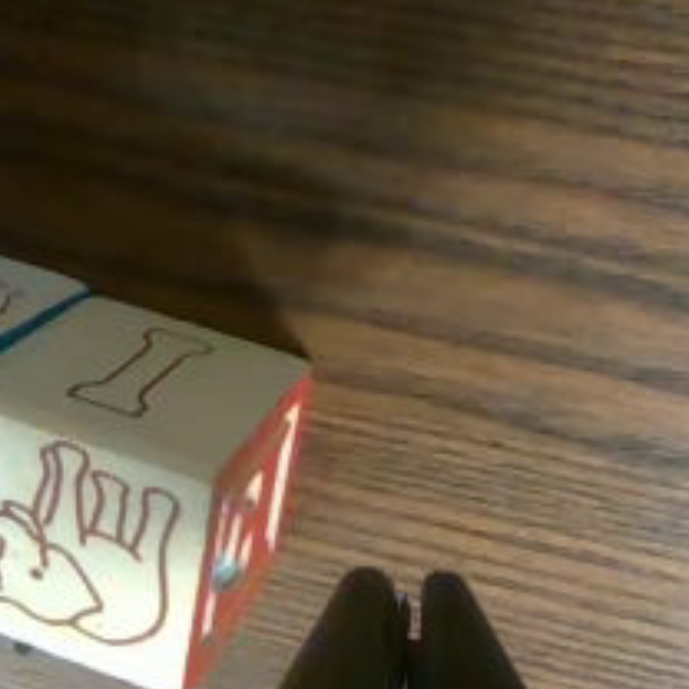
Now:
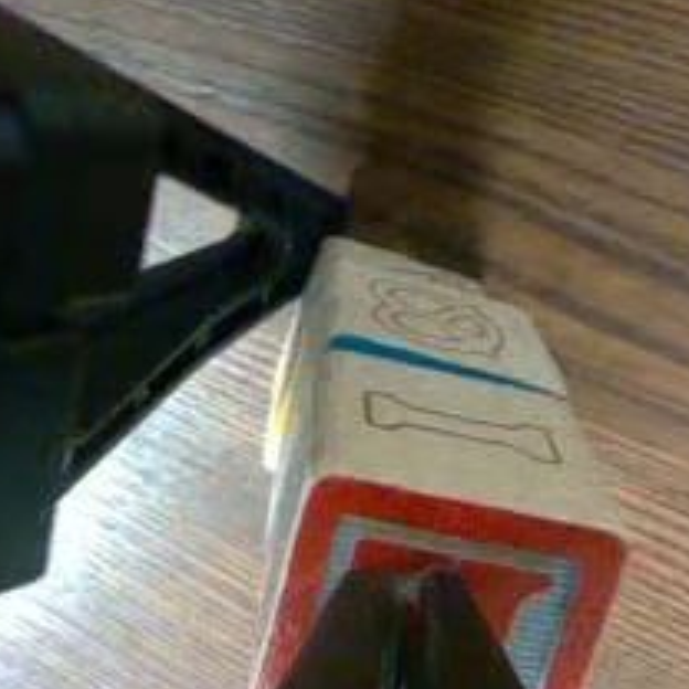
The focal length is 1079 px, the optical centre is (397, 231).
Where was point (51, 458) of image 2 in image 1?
moved
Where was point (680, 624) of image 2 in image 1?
hidden
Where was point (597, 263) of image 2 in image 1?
out of view
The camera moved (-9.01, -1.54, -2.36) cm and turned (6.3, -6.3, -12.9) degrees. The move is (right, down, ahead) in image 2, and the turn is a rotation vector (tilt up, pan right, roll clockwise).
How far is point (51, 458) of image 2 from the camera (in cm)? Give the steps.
In image 1: it moved, so can't triangulate
Estimated depth ~ 10.0 cm
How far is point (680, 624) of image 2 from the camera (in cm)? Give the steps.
In image 1: hidden, so can't triangulate
Estimated depth ~ 17.6 cm
